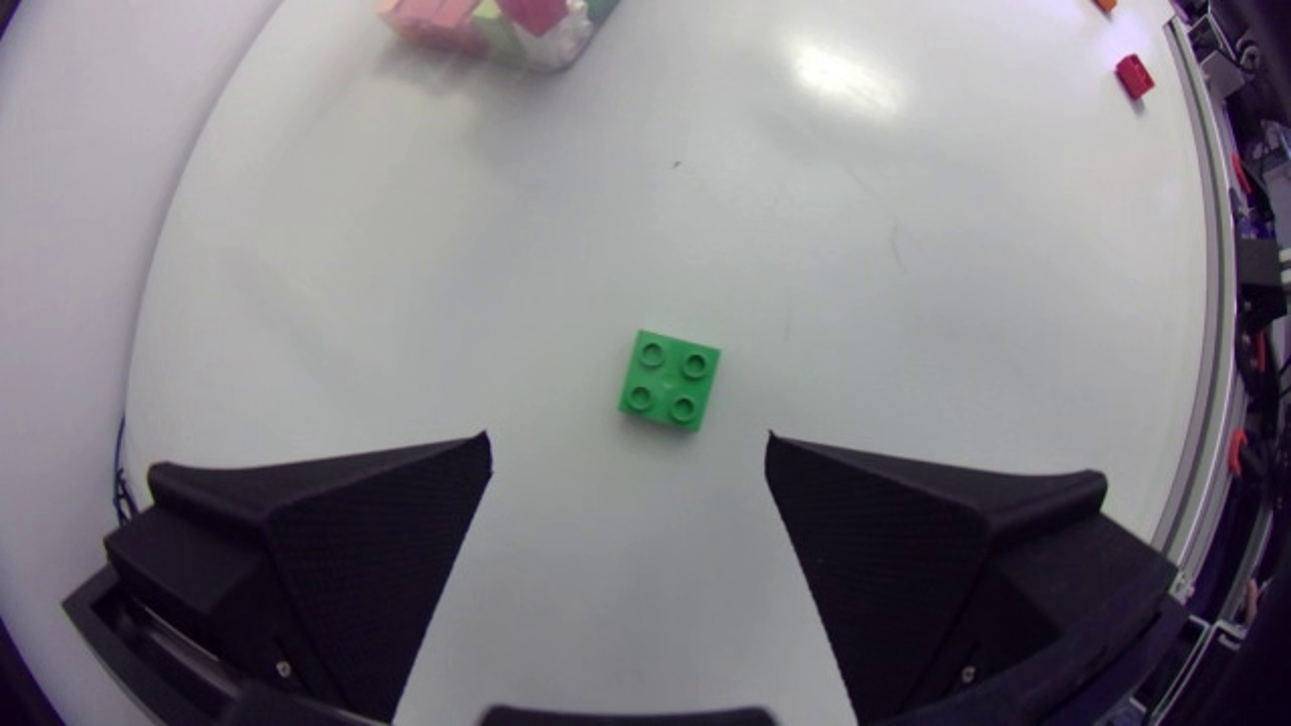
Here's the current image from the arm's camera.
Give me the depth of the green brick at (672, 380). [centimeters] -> 16.5 centimeters
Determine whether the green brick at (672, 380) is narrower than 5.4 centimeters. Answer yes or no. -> Yes
